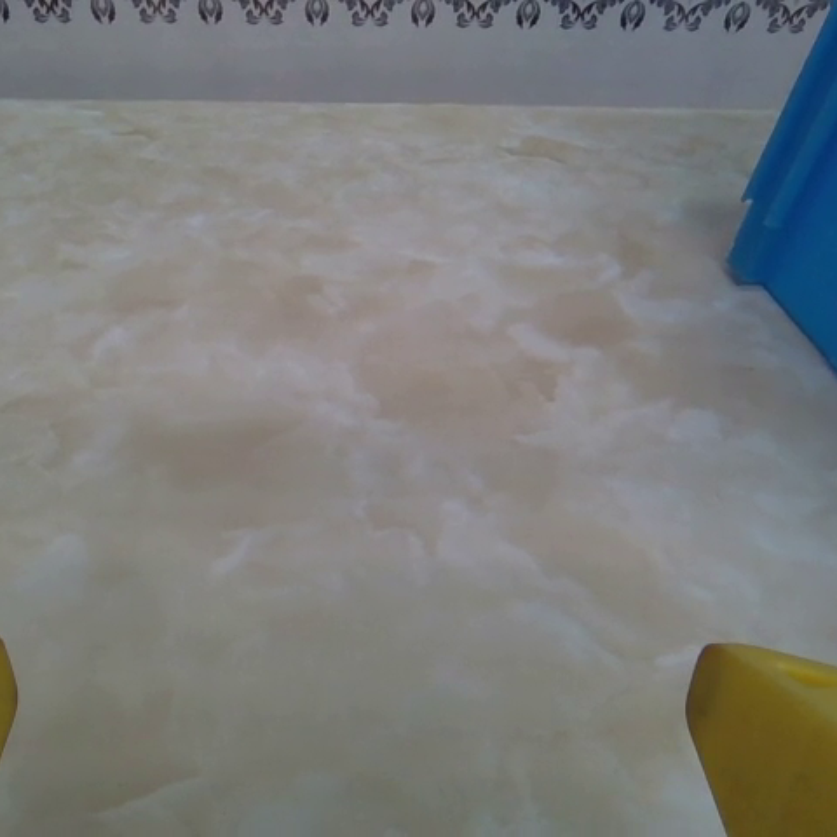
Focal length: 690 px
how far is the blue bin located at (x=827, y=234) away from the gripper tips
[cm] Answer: The fingertips are 24.8 centimeters from the blue bin located at (x=827, y=234).
